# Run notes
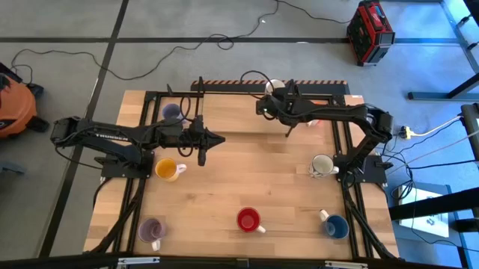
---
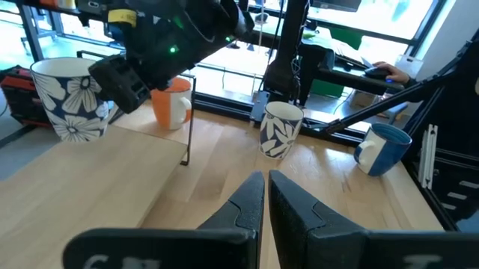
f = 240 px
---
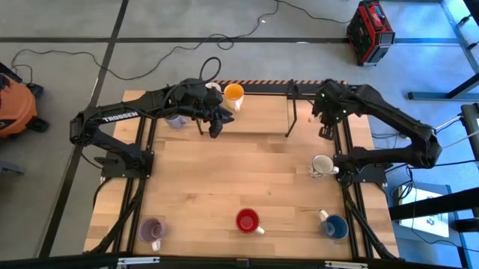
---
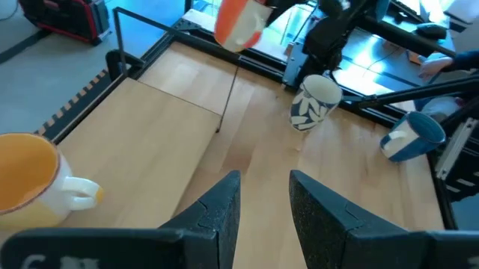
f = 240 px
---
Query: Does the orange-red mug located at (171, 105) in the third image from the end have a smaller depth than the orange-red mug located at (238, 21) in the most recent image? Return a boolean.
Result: False
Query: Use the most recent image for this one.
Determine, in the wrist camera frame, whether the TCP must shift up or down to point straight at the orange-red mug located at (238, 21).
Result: Up
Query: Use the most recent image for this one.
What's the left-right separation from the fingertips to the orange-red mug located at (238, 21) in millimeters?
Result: 16 millimetres to the left
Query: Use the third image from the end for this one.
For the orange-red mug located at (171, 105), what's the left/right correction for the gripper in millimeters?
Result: 159 millimetres to the left
